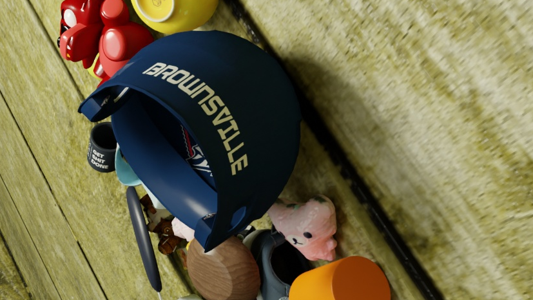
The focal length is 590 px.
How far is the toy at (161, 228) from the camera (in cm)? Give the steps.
Edge pixels: (147, 194), (173, 252)
Physical size ~ 11.7 cm
Size in the image = sqrt((173 - 147)**2 + (252 - 194)**2) = 64 px
Depth = focal length * physical size / size in the image = 590 * 11.7 / 64 = 107.9 cm
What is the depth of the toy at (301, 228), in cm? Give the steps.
Edge pixels: (266, 213), (336, 213)
Physical size ~ 8.5 cm
Size in the image = 336 - 266 = 70 px
Depth = focal length * physical size / size in the image = 590 * 8.5 / 70 = 71.6 cm
